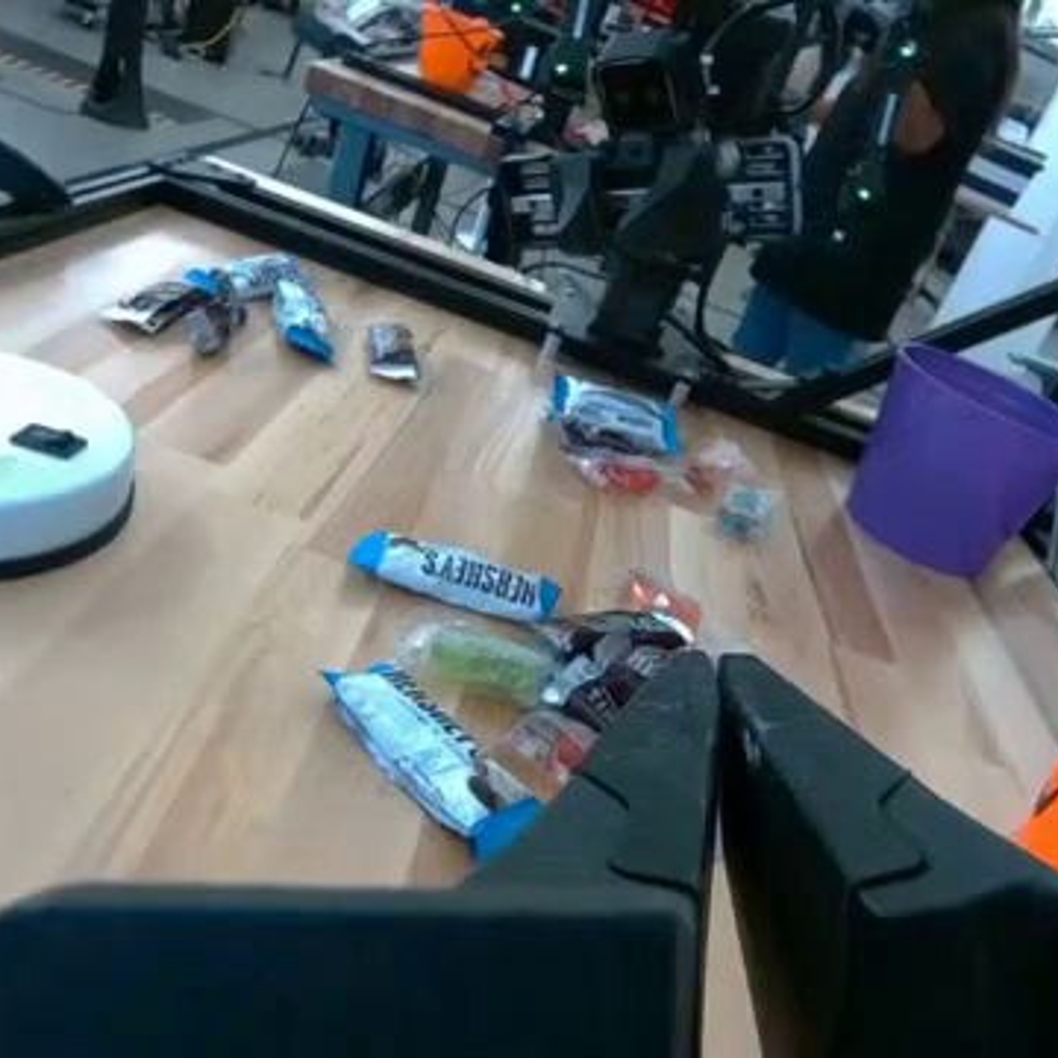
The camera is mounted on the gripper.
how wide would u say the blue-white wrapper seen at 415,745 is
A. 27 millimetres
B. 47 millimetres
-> A. 27 millimetres
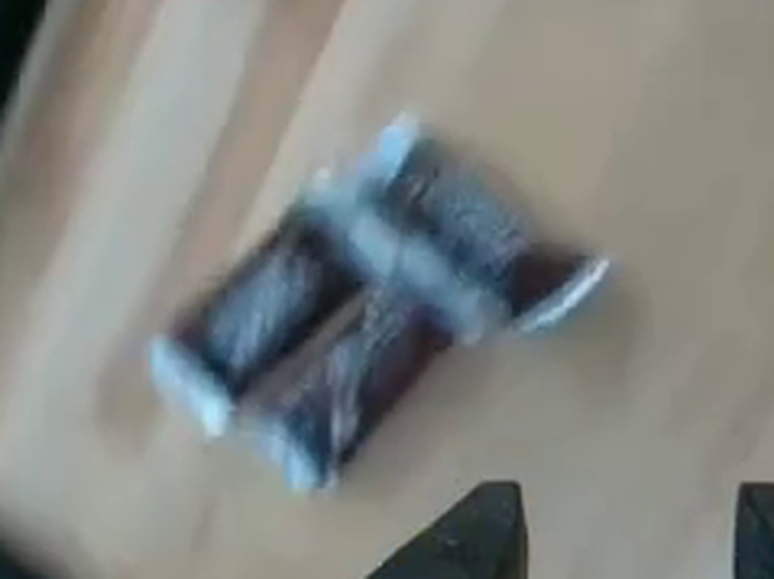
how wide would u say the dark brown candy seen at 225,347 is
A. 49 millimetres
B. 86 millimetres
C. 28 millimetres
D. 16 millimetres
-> C. 28 millimetres
